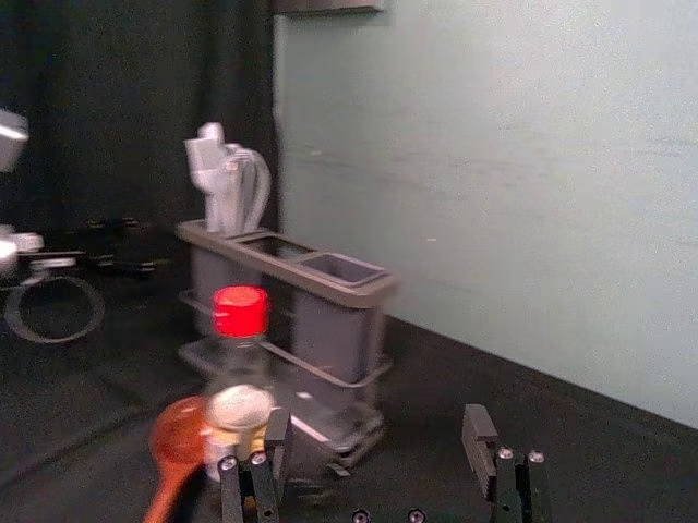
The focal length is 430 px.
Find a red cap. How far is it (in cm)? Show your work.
Pixel: (241, 307)
Endpoints: (214, 311), (267, 311)
Size in the image = 267 - 214 = 53 px
Actual size ≈ 3.2 cm
Depth = focal length × actual size / size in the image = 430 × 3.2 / 53 = 26.0 cm
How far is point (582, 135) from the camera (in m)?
0.704
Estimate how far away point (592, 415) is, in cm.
45.7
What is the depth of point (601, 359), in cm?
77.3
